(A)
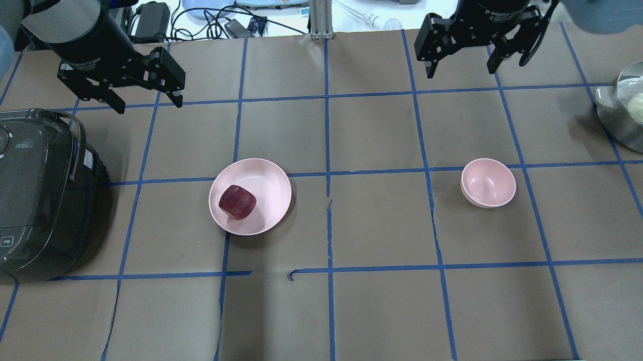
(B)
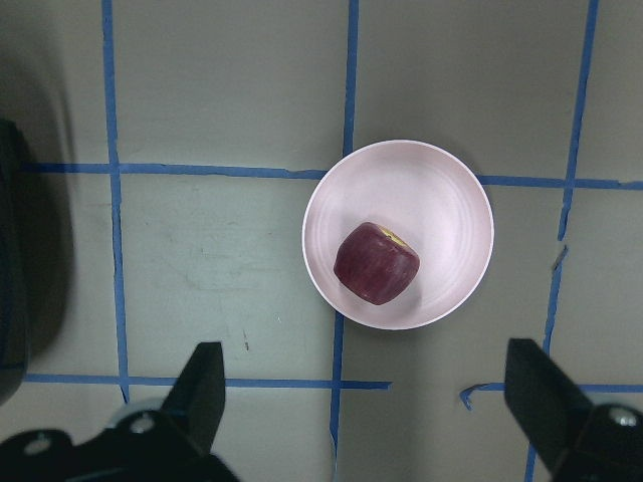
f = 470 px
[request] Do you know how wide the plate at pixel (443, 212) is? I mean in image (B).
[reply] 197 millimeters
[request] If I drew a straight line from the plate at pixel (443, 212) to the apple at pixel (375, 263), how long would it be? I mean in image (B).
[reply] 117 millimeters
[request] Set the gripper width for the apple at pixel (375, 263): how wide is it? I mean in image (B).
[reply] 75 millimeters
